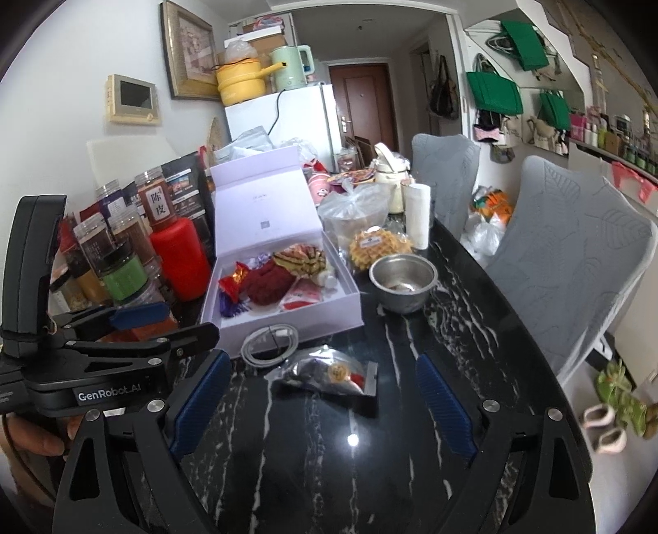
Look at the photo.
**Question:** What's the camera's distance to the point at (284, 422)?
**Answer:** Roughly 9.8 in

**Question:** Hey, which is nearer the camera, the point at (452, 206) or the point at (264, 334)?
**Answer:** The point at (264, 334)

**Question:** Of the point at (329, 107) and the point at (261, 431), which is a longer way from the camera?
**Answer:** The point at (329, 107)

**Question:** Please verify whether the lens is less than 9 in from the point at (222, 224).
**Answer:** No

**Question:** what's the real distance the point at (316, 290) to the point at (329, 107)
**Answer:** Roughly 38.4 in

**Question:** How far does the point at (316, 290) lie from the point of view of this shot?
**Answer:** Roughly 16.5 in

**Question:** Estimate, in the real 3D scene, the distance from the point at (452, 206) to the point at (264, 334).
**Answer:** Roughly 25.7 in

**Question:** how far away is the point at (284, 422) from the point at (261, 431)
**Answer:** Roughly 1.1 in

